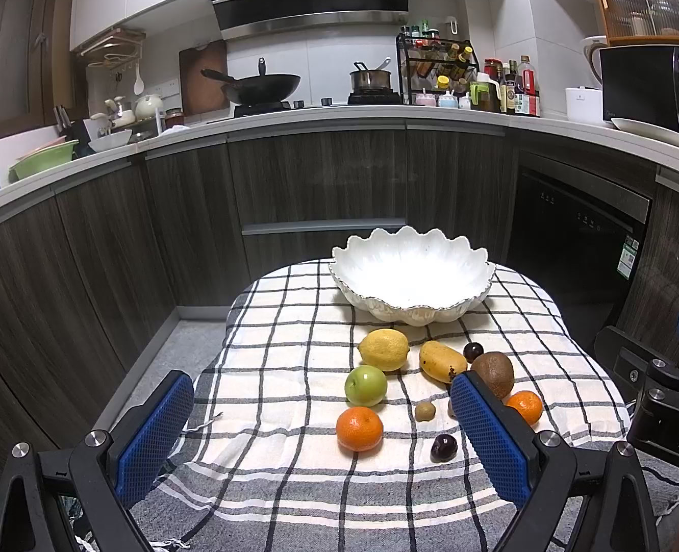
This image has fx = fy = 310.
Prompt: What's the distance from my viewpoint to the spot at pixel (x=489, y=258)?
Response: 44.1 inches

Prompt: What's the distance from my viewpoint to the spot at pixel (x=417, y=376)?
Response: 14.9 inches

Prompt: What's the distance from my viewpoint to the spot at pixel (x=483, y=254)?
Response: 20.6 inches

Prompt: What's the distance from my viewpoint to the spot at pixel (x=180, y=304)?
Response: 49.5 inches

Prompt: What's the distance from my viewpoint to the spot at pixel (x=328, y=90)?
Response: 52.3 inches

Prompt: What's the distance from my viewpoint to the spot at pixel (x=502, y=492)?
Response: 2.4 inches

